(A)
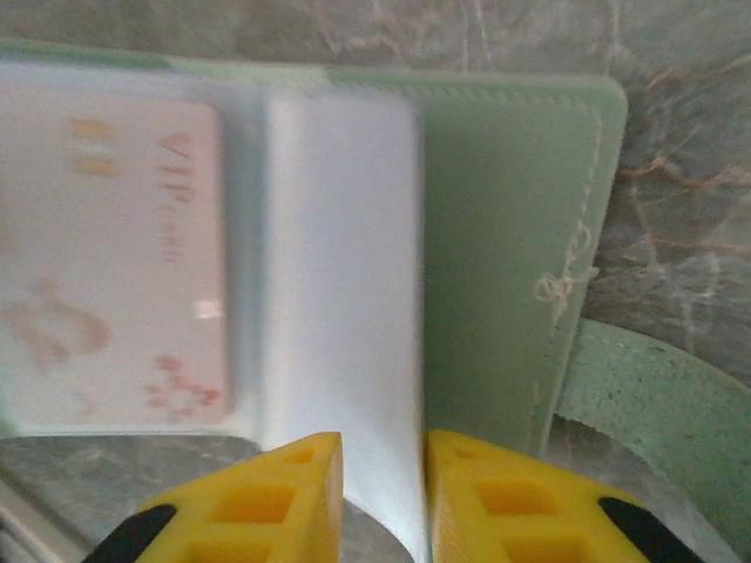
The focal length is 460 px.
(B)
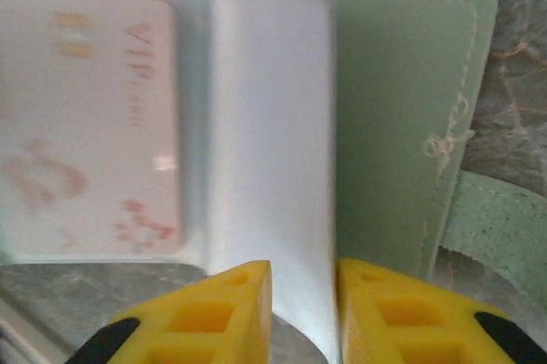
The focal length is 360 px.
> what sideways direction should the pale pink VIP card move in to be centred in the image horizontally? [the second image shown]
Right
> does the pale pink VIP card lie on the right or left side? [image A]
Left
